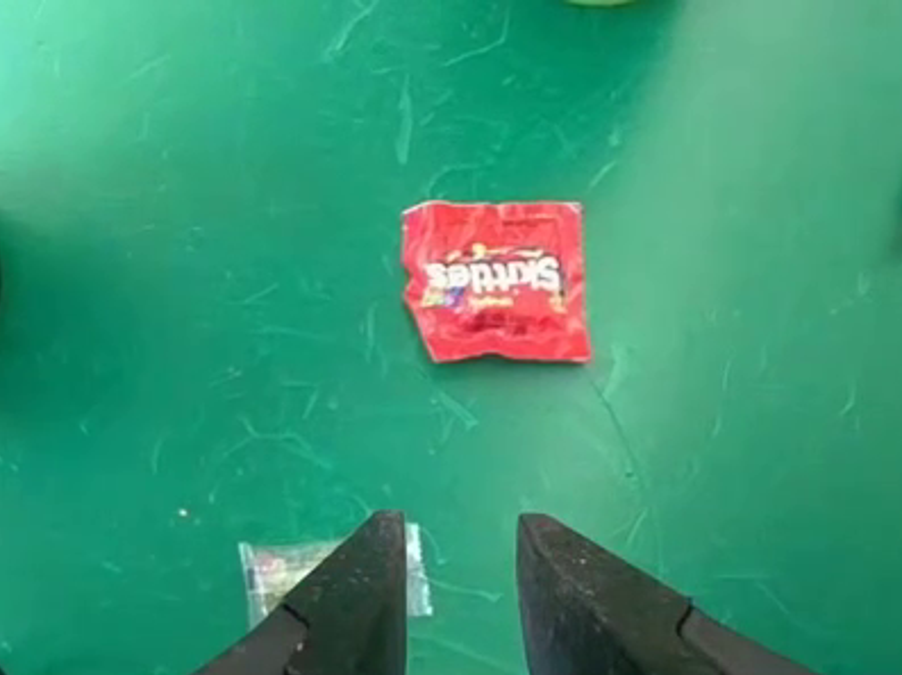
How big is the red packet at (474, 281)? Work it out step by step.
Actual span ≈ 7.6 cm
Edges: (410, 283), (583, 280)
Span in pixels = √((583 - 410)² + (283 - 280)²) = 173 px
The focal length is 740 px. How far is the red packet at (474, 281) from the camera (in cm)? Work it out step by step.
Distance = focal length · actual span / span in pixels = 740 · 7.6 / 173 = 32.5 cm
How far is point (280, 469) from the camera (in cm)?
31.7
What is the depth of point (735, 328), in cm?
31.6
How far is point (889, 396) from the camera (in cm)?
30.9
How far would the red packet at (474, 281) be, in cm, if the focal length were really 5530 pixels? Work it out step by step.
Distance = focal length · actual span / span in pixels = 5530 · 7.6 / 173 = 242.9 cm
